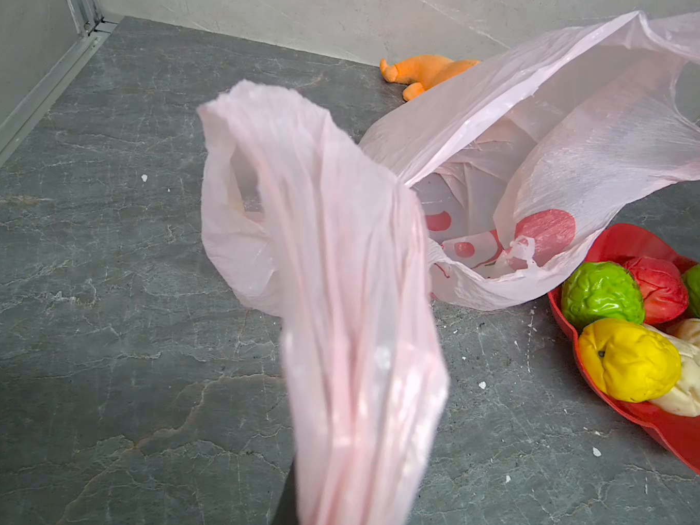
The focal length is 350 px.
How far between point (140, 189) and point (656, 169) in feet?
1.532

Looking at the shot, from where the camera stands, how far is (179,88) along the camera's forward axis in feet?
1.559

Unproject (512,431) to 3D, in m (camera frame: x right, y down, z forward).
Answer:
(0.149, 0.145, 0.342)

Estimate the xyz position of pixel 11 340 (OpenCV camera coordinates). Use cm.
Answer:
(-28.8, 6.2, 28.1)

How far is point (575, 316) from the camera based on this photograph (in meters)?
0.388

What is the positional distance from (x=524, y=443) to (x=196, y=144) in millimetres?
474

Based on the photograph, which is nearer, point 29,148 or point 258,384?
point 258,384

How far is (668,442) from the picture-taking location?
0.328 meters

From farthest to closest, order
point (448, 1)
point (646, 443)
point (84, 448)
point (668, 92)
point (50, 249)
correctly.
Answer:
point (448, 1)
point (646, 443)
point (50, 249)
point (84, 448)
point (668, 92)

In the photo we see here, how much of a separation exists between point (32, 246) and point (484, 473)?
1.526 ft

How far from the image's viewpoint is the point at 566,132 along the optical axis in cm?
25.8

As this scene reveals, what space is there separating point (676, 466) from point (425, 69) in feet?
1.758

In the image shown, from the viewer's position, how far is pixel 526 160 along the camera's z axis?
11.25 inches

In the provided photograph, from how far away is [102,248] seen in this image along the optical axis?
1.105ft

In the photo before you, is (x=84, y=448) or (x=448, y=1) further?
(x=448, y=1)

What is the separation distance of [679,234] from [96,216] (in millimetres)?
783

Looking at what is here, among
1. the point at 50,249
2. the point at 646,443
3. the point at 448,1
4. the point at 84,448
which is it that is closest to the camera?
the point at 84,448

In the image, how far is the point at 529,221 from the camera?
28.0cm

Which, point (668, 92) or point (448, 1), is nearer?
point (668, 92)

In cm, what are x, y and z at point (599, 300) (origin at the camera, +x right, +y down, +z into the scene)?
(25.0, 3.4, 37.0)

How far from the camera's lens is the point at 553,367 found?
385mm

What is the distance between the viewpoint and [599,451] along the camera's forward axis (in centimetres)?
35.2

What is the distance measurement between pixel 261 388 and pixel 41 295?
0.716 ft
